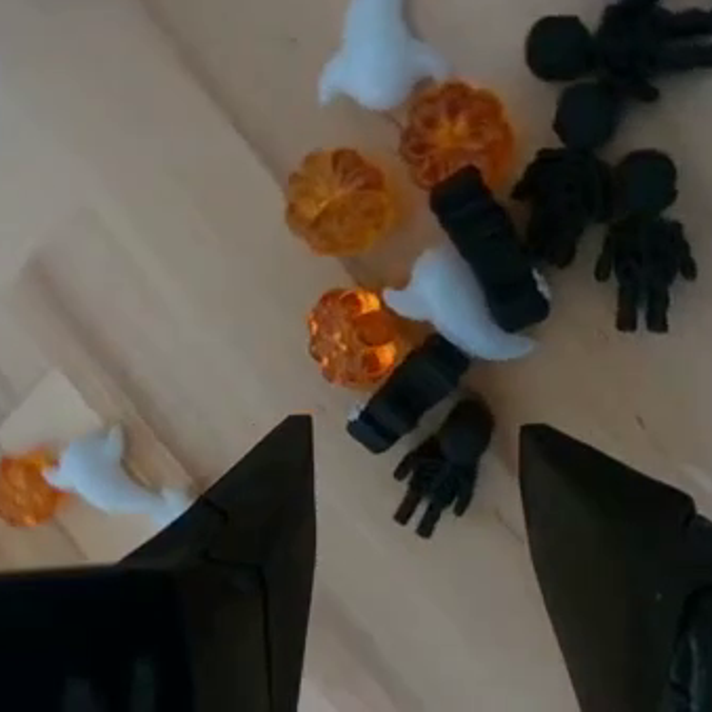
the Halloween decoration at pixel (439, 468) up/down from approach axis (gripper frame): down by 2.5 centimetres
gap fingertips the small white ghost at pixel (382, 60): 7.9 centimetres
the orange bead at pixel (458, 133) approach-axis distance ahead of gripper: 4.4 centimetres
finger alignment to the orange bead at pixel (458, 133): right by 0.2 centimetres; up by 4.7 centimetres
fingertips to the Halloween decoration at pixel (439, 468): 4.6 centimetres
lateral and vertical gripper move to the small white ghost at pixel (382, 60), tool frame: left by 1.3 centimetres; up by 6.1 centimetres
